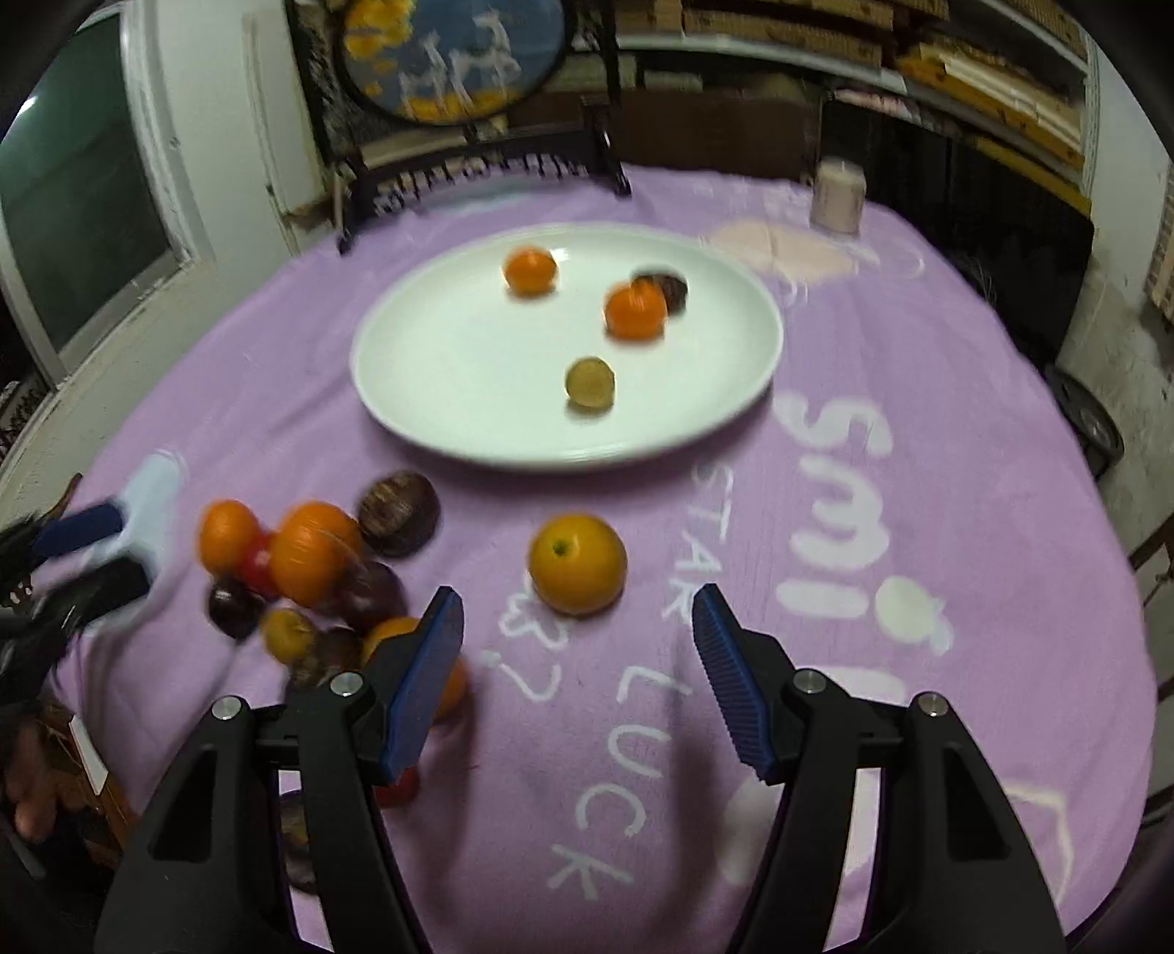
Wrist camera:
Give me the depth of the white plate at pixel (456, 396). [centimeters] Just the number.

24.3

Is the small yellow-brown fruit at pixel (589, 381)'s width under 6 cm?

yes

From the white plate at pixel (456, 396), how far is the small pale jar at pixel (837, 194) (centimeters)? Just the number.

47.9

